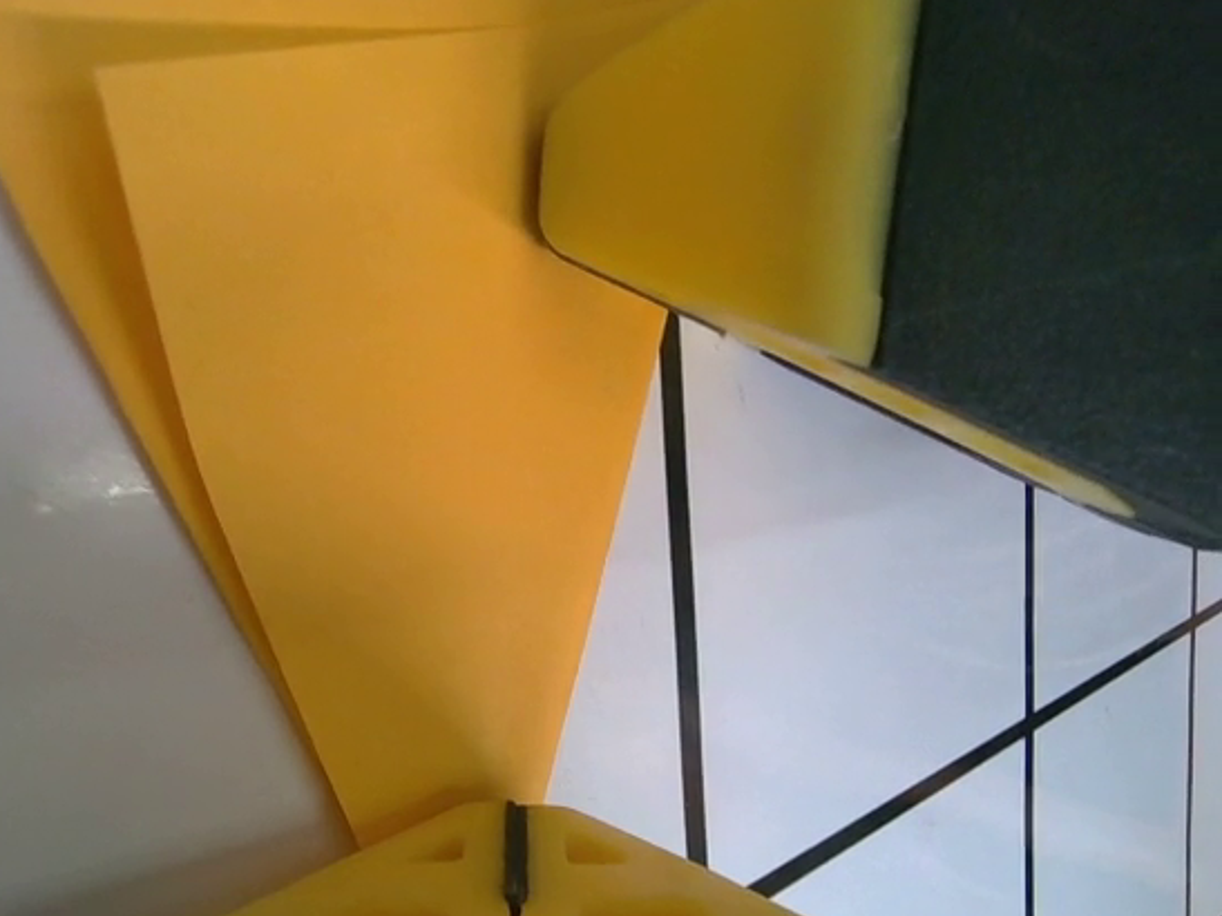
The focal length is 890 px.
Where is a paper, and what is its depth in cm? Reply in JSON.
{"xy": [409, 389], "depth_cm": 8.6}
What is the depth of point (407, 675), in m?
0.09
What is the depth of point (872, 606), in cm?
13.9
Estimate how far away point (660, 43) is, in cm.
7.7
